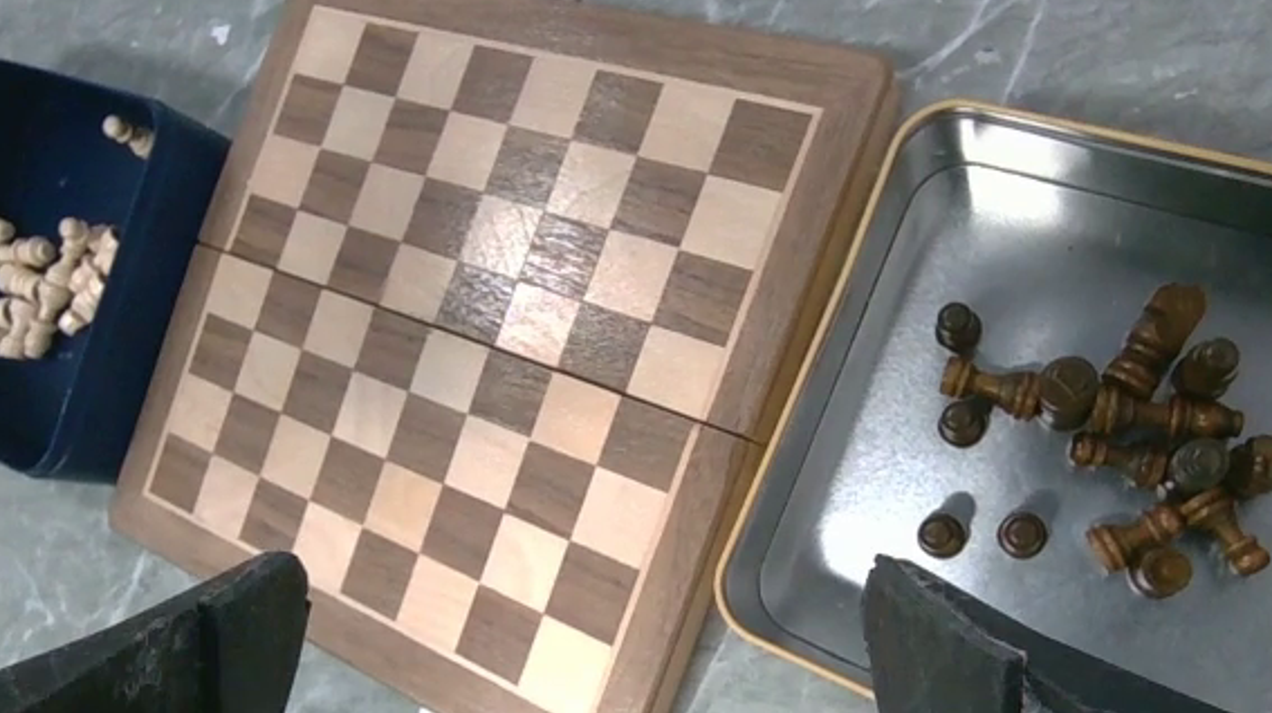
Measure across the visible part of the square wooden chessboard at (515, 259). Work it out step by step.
Real span ~ 28.5 cm
Edges: (362, 668), (610, 9)
Apparent span = sqrt((610 - 362)**2 + (668 - 9)**2) = 704 px
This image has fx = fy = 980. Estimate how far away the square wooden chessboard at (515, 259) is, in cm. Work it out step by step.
Distance = focal length * real span / apparent span = 980 * 28.5 / 704 = 39.7 cm
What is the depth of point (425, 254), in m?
0.41
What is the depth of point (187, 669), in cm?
11.3
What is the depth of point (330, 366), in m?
0.42
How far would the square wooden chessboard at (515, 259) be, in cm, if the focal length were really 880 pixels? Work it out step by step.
Distance = focal length * real span / apparent span = 880 * 28.5 / 704 = 35.6 cm
